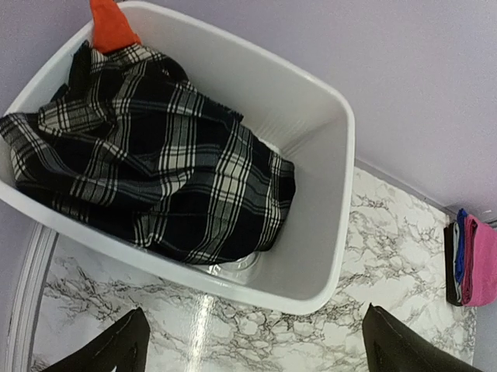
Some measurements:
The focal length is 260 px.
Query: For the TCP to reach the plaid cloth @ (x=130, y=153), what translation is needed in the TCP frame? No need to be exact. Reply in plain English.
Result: It's 13 cm to the left, 2 cm up and 18 cm forward.
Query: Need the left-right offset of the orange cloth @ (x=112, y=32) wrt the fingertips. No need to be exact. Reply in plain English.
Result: It comes to 17 cm to the left.
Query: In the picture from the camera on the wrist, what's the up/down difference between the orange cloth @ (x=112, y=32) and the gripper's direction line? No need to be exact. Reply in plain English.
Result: Roughly 16 cm up.
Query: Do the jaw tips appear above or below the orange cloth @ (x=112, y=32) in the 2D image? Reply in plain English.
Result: The jaw tips appear below the orange cloth @ (x=112, y=32) in the 2D image.
